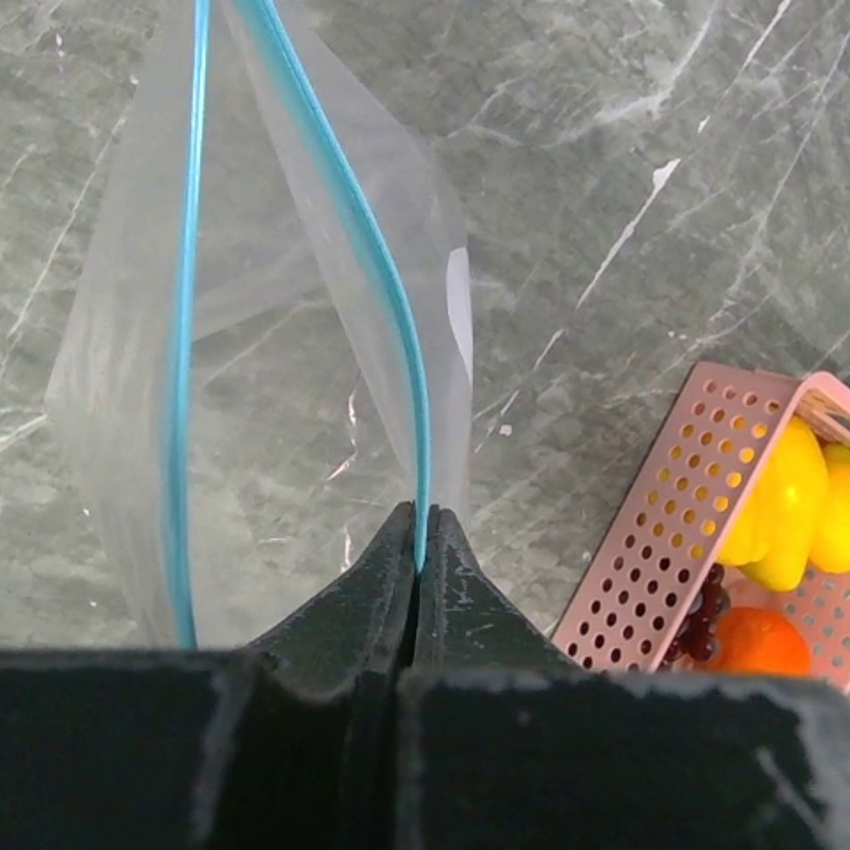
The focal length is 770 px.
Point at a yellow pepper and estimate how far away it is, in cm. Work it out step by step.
Position in the image: (767, 548)
Edge pixels: (752, 578), (821, 446)
Size in pixels = sqrt((821 - 752)**2 + (578 - 446)**2) = 149 px
Physical size ~ 9.4 cm
Distance from the camera = focal length * physical size / size in pixels = 770 * 9.4 / 149 = 48.6 cm
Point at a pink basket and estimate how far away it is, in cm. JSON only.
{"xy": [735, 406], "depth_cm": 43.2}
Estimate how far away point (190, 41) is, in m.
0.290
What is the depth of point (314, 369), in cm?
35.4
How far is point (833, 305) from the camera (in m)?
0.523
